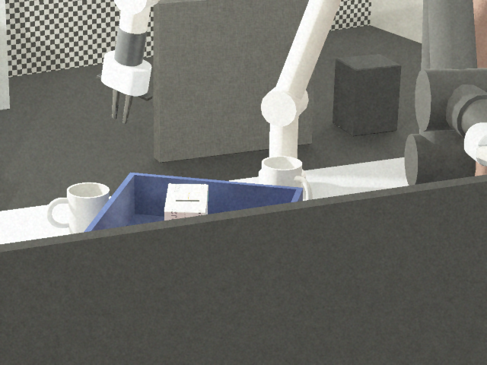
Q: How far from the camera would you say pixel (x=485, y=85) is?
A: 1.77 metres from the camera.
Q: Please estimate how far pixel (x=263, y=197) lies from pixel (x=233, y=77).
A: It's about 2.47 metres.
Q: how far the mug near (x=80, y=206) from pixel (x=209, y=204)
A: My estimate is 0.23 metres.
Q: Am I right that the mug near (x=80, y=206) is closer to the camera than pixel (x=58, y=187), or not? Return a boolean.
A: True
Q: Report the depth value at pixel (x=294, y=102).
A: Maybe 2.30 metres.
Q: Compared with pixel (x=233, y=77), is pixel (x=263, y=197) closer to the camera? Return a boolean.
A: True
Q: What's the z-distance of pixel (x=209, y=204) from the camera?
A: Roughly 2.24 metres.
